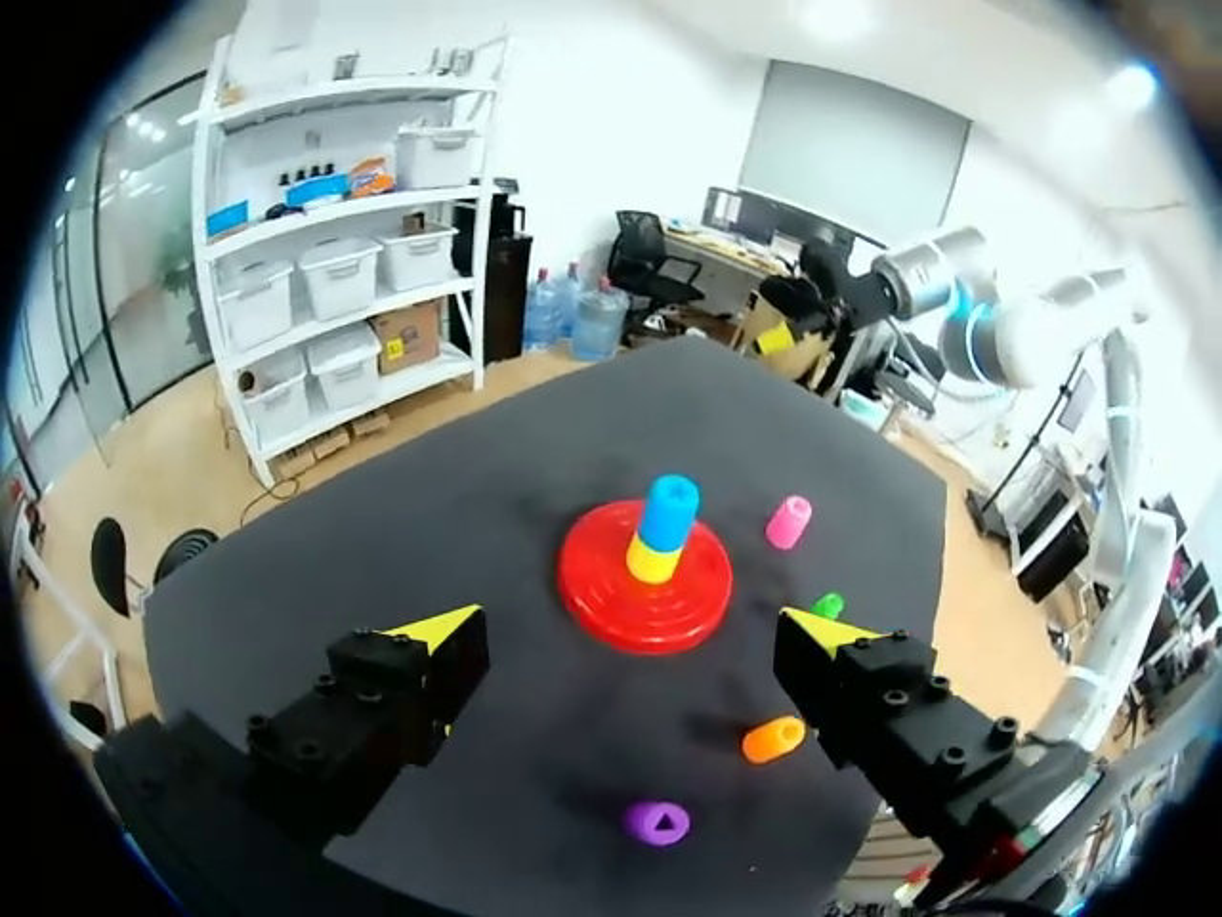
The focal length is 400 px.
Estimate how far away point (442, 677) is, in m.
0.083
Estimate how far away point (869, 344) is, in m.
2.360
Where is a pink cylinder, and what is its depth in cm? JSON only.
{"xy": [791, 516], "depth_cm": 43.3}
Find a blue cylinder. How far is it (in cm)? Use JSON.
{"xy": [673, 505], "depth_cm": 30.8}
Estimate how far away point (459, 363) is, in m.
1.654
